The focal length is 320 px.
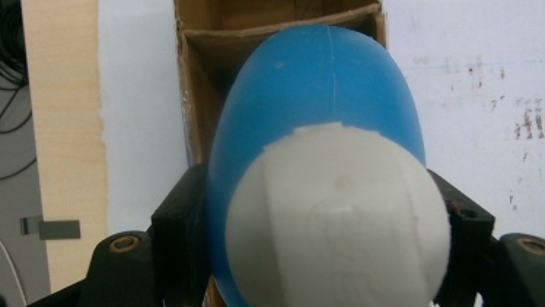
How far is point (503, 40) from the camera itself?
0.311 m

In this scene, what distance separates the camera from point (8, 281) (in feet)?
3.398

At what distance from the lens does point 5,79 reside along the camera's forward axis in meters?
0.997

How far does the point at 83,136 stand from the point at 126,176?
6.7 centimetres

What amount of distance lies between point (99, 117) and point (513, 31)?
0.427m

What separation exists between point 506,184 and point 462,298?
309 millimetres

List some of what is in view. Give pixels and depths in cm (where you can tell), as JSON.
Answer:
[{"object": "cardboard divider", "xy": [273, 22]}, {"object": "box", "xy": [207, 53], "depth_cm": 17.9}, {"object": "blue bottle", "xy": [316, 109], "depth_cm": 7.0}]

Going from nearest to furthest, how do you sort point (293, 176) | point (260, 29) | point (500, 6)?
point (293, 176)
point (260, 29)
point (500, 6)

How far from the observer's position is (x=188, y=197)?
0.265 ft

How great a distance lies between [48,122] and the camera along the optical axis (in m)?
0.342

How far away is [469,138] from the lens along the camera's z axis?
31.5 cm

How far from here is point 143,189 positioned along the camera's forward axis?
0.328 meters

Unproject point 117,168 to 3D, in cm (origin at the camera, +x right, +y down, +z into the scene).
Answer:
(-16.1, 1.5, 32.8)

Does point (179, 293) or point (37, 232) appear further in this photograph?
point (37, 232)

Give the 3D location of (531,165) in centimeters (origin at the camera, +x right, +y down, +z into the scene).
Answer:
(26.2, 1.2, 31.5)

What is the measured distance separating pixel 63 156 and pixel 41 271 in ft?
3.119

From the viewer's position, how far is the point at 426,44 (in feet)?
1.027

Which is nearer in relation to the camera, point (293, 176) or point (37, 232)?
point (293, 176)
